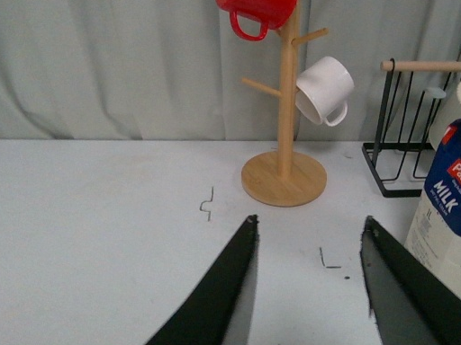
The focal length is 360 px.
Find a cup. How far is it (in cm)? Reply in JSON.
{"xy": [326, 85], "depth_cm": 46.6}
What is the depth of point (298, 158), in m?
0.57
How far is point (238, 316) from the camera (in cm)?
7.2
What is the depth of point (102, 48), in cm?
52.5
